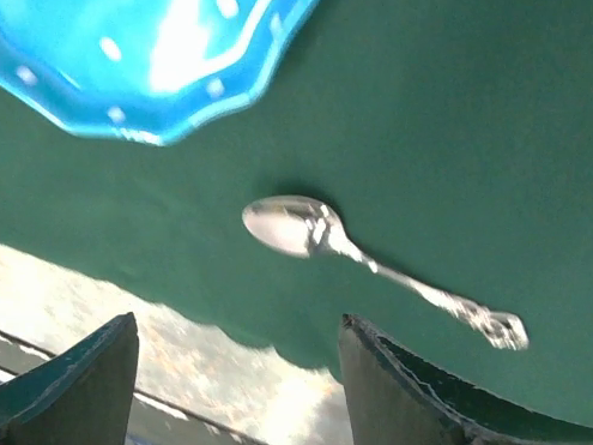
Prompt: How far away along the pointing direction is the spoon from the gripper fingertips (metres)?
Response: 0.099 m

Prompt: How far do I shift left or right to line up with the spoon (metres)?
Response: right: 0.028 m

